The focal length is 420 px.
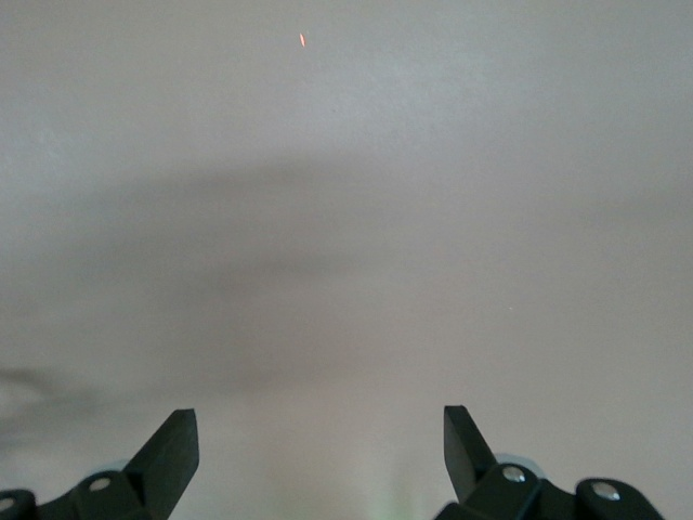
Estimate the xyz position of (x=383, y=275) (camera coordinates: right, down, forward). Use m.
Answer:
(0.044, 0.018, 0.532)

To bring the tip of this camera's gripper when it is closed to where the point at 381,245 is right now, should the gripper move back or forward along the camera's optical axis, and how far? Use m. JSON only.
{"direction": "forward", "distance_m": 0.357}

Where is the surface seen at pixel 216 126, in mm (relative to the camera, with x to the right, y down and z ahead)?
(-150, -153, 471)

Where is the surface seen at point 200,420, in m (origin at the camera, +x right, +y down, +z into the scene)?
(-0.209, 0.224, 0.587)

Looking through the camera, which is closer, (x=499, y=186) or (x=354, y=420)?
(x=499, y=186)

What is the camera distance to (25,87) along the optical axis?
0.453 m

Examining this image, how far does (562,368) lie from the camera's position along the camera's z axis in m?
0.582

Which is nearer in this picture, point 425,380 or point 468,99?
point 468,99

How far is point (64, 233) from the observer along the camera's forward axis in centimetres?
50.2

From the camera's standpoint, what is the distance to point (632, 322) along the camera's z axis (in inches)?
22.21

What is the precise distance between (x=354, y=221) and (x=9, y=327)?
466 millimetres

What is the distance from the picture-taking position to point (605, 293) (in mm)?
550

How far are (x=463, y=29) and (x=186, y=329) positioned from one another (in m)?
0.488

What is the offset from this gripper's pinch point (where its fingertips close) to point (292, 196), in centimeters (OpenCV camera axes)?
(-5.6, -13.7, 33.5)

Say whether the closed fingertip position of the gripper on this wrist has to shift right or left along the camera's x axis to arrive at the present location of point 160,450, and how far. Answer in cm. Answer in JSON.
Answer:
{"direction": "left", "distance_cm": 4.4}

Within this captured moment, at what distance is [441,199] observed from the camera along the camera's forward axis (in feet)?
1.658

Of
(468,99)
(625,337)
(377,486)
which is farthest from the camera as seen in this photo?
(377,486)

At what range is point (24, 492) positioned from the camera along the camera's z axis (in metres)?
0.101

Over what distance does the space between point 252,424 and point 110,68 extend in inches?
18.82

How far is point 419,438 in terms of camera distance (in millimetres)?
610

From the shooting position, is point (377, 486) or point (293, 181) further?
point (377, 486)

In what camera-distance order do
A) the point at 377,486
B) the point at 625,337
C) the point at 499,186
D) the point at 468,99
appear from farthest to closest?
the point at 377,486 > the point at 625,337 > the point at 499,186 > the point at 468,99

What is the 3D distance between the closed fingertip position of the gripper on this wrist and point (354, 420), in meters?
0.464

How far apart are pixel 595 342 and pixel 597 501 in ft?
1.838

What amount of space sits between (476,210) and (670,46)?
272 millimetres

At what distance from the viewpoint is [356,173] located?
493mm

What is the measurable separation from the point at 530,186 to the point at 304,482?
1.722ft
